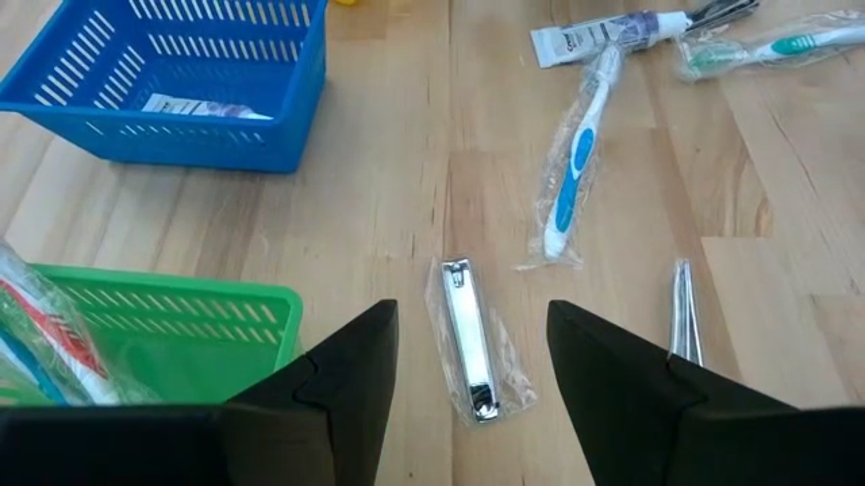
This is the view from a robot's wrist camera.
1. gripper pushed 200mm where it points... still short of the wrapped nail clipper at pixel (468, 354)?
Nope.
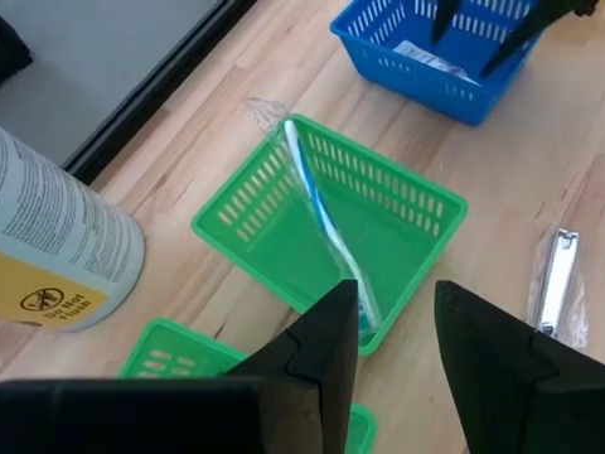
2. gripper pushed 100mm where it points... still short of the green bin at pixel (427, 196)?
Yep.
